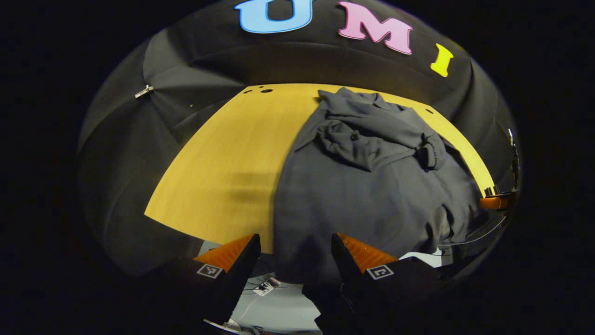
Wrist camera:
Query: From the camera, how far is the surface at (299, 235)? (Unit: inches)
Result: ~6.9 in
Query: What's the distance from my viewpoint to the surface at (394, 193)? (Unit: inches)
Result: ~8.0 in
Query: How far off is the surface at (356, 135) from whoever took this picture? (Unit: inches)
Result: ~10.2 in
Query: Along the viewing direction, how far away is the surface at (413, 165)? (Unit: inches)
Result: ~9.4 in
